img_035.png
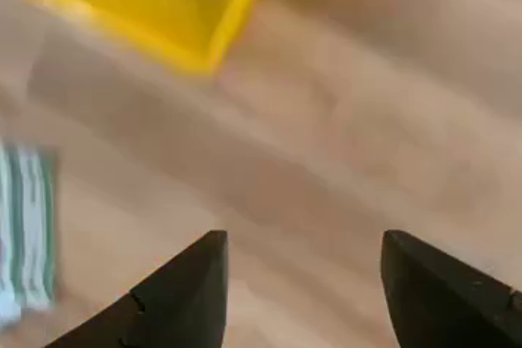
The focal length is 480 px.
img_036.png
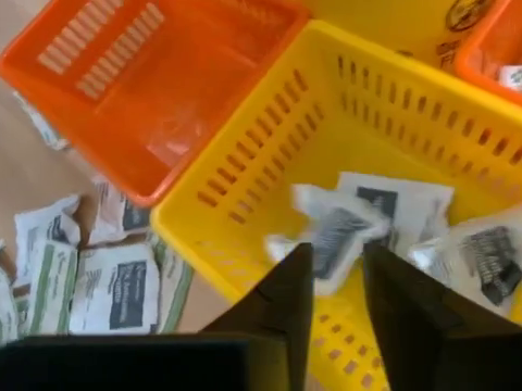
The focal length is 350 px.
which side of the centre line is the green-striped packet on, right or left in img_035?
left
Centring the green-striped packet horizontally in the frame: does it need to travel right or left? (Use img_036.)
right
